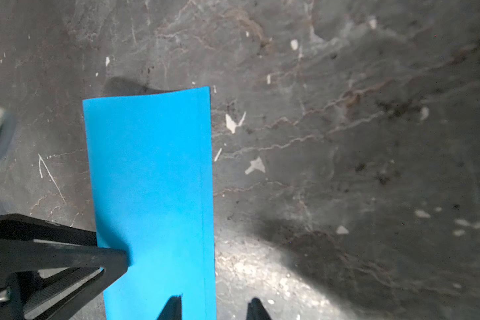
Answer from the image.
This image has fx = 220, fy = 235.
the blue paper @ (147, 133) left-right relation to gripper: Left
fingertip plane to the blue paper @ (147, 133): 77 mm
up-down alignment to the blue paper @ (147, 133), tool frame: Up 49 mm
